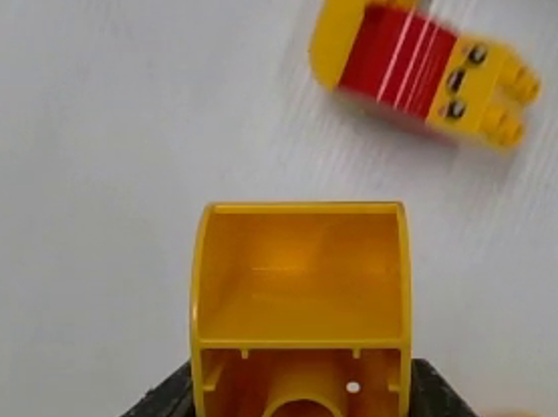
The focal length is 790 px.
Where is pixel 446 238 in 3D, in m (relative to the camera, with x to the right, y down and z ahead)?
(0.068, 0.012, 0.316)

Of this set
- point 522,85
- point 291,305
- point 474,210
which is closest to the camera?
point 291,305

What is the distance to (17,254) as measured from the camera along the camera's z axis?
35.1 centimetres

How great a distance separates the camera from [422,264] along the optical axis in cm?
31.8

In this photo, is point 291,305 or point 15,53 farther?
point 15,53

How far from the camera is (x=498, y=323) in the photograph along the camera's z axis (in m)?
0.311

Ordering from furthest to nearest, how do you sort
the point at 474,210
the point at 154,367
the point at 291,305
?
1. the point at 154,367
2. the point at 474,210
3. the point at 291,305

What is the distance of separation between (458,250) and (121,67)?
0.160 metres

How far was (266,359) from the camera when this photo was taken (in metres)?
0.125

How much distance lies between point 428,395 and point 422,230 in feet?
0.677

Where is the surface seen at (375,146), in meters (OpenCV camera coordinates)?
(0.040, -0.025, 0.323)

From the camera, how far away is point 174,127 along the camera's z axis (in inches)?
13.34

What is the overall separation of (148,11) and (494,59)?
0.153 meters

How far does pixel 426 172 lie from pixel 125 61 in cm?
13.4

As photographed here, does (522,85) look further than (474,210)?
No

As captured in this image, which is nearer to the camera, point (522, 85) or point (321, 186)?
point (522, 85)

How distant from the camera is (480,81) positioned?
0.260 m

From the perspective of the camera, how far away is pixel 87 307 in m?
0.344

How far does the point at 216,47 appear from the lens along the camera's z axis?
1.104ft

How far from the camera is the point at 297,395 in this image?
0.388ft

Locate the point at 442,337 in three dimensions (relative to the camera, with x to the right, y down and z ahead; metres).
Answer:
(0.067, 0.053, 0.315)

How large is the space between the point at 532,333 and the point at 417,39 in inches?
5.02

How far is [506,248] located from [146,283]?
0.151 metres
